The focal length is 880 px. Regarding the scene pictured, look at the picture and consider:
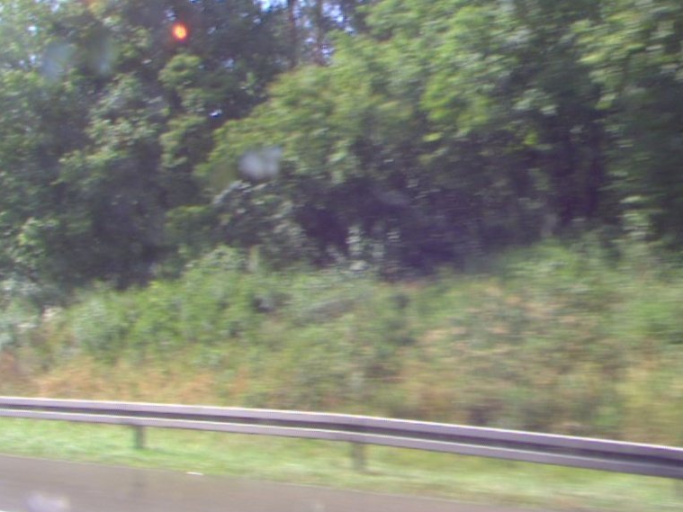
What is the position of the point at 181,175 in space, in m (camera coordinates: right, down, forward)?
(-4.36, -2.09, 25.97)

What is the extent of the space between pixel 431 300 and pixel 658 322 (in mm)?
4815

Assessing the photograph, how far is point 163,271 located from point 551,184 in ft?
35.8

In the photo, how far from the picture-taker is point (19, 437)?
15223 millimetres

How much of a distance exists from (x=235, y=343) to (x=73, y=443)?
16.4 feet

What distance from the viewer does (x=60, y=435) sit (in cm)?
1575

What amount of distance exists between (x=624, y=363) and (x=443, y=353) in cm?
312

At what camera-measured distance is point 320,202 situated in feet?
68.5

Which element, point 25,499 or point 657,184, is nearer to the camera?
point 25,499

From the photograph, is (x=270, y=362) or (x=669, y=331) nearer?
(x=669, y=331)

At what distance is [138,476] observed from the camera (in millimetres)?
10934

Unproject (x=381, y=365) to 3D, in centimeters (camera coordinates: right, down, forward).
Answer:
(71, 177, 1491)

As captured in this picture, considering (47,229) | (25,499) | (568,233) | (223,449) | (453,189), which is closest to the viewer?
(25,499)

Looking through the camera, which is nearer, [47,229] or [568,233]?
[568,233]

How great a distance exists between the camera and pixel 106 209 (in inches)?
1108

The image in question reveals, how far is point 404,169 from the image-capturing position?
19418mm

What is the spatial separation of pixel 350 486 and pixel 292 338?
7403 mm

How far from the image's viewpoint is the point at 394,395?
13489mm

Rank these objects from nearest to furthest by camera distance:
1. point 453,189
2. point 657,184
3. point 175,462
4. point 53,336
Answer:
point 175,462
point 657,184
point 453,189
point 53,336

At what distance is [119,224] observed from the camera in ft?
87.4

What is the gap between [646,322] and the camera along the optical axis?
12231 millimetres

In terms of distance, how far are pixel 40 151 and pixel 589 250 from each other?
52.0 feet

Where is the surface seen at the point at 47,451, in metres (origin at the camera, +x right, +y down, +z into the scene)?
(-4.26, 2.77, 13.57)
